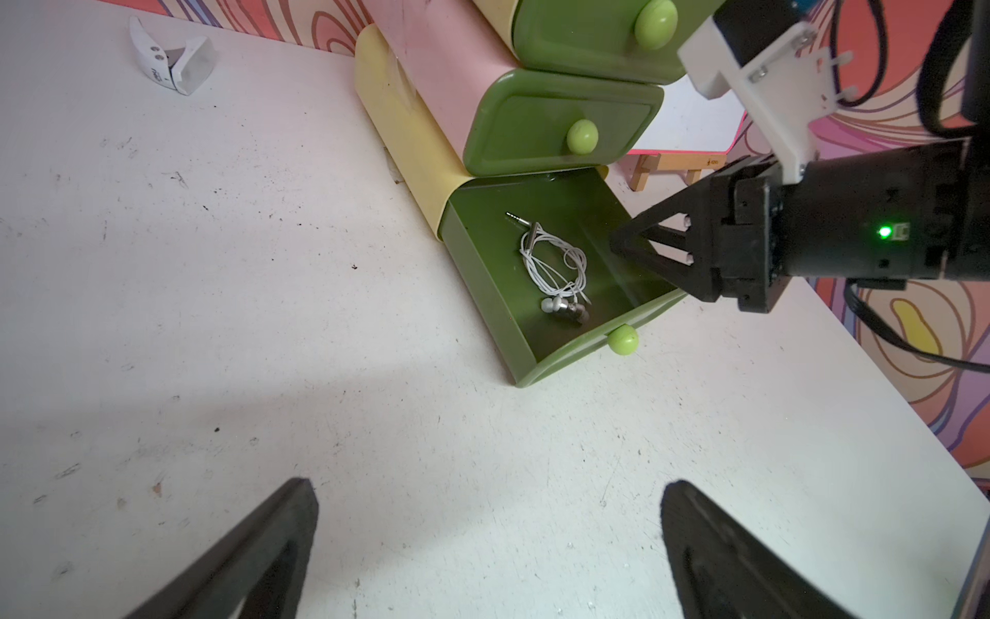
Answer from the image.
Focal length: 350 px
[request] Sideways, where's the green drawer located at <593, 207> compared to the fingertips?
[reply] Right 11.0cm
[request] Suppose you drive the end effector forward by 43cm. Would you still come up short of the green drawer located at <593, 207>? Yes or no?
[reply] No
